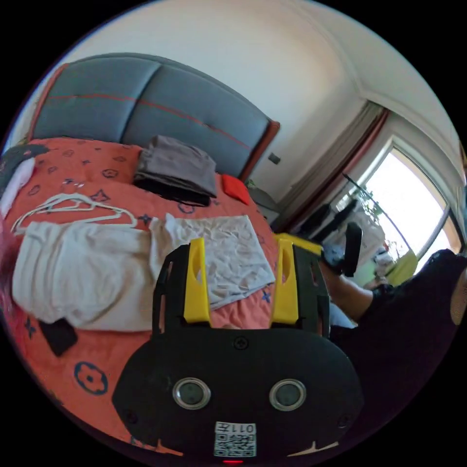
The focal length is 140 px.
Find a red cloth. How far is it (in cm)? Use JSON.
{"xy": [232, 187], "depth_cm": 79.9}
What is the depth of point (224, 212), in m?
0.599
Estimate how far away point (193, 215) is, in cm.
47.2
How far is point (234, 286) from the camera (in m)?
0.307
